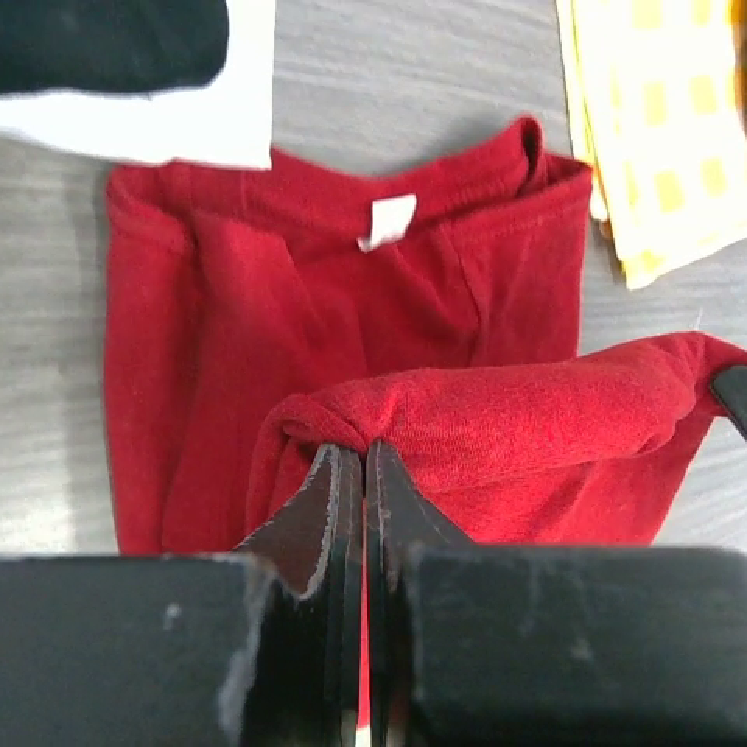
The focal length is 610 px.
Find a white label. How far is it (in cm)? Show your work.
Position in the image: (396, 210)
Opposite edges: (378, 248), (398, 196)
Size in pixels = √((398 - 378)² + (248 - 196)²) = 56 px
Actual size ≈ 2.3 cm
Depth = focal length × actual size / size in pixels = 610 × 2.3 / 56 = 25.1 cm
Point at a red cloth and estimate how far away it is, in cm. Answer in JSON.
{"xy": [246, 299], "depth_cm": 21.0}
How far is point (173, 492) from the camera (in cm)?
21.4
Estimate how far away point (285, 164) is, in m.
0.23
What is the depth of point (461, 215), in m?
0.27
